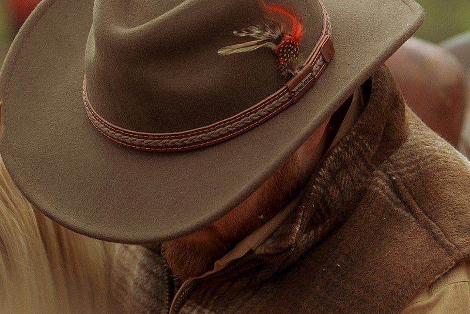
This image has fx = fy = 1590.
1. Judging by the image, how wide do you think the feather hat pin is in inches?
1.8 in
